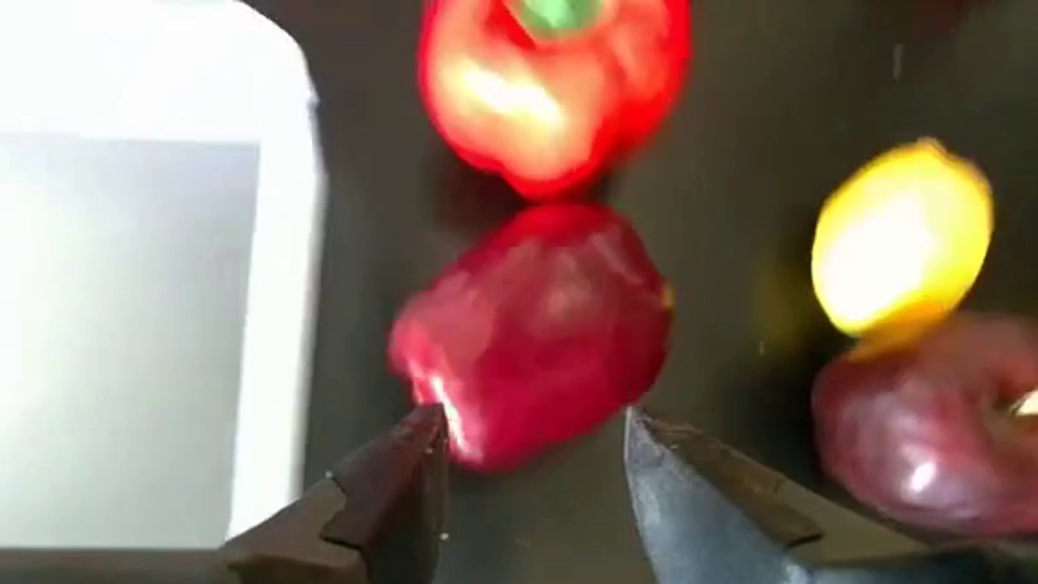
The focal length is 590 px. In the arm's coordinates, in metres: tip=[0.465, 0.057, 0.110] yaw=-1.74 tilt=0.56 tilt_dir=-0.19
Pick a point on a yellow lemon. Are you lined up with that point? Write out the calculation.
Yellow lemon: at (908, 220)
Going straight down, the gripper lands at: (524, 442)
Error right in the picture ~ 0.128 m
Error up in the picture ~ 0.071 m
Picture right, in the arm's axes = (cos(yaw), sin(yaw)) = (cos(-1.74), sin(-1.74)) = (-0.168, -0.986)
Picture up, in the arm's axes = (-sin(yaw), cos(yaw)) = (0.986, -0.168)
Move = error right * picture right + error up * picture up = 0.128 * (-0.168, -0.986) + 0.071 * (0.986, -0.168) = (0.049, -0.138) m
New position = tip + move = (0.465, 0.057) + (0.049, -0.138) = (0.514, -0.081) m
Distance to move = sqrt(0.049**2 + (-0.138)**2) = 0.146 m
Lined up (within 0.02 m)? 0.146 >= 0.02, so no
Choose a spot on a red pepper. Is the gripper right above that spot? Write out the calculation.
Red pepper: at (528, 343)
Going straight down, the gripper lands at: (524, 442)
Error right in the picture ~ 0.002 m
Error up in the picture ~ 0.027 m
Picture right, in the arm's axes = (cos(yaw), sin(yaw)) = (cos(-1.74), sin(-1.74)) = (-0.168, -0.986)
Picture up, in the arm's axes = (-sin(yaw), cos(yaw)) = (0.986, -0.168)
Move = error right * picture right + error up * picture up = 0.002 * (-0.168, -0.986) + 0.027 * (0.986, -0.168) = (0.026, -0.007) m
New position = tip + move = (0.465, 0.057) + (0.026, -0.007) = (0.491, 0.050) m
Distance to move = sqrt(0.026**2 + (-0.007)**2) = 0.027 m
Lined up (within 0.02 m)? 0.027 >= 0.02, so no
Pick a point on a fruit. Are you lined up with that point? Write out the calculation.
Fruit: at (940, 410)
Going straight down, the gripper lands at: (524, 442)
Error right in the picture ~ 0.113 m
Error up in the picture ~ 0.007 m
Picture right, in the arm's axes = (cos(yaw), sin(yaw)) = (cos(-1.74), sin(-1.74)) = (-0.168, -0.986)
Picture up, in the arm's axes = (-sin(yaw), cos(yaw)) = (0.986, -0.168)
Move = error right * picture right + error up * picture up = 0.113 * (-0.168, -0.986) + 0.007 * (0.986, -0.168) = (-0.012, -0.113) m
New position = tip + move = (0.465, 0.057) + (-0.012, -0.113) = (0.453, -0.056) m
Distance to move = sqrt((-0.012)**2 + (-0.113)**2) = 0.114 m
Lined up (within 0.02 m)? 0.114 >= 0.02, so no
